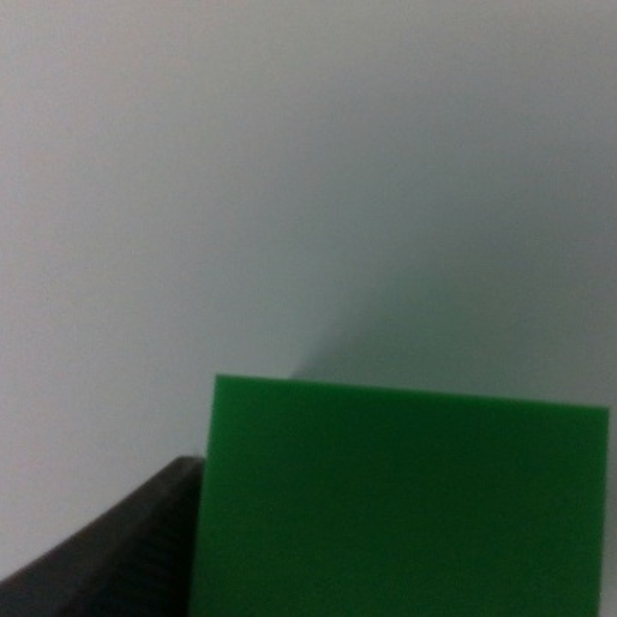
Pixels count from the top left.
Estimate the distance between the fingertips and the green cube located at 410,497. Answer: Around 17 mm
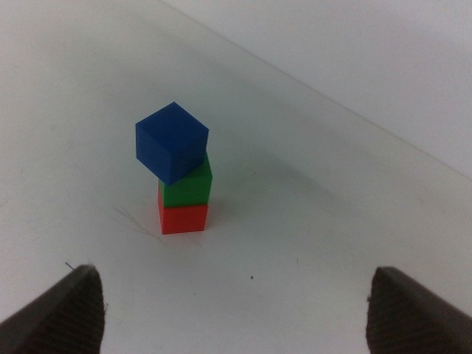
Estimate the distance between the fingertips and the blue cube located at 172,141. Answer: Around 310 mm
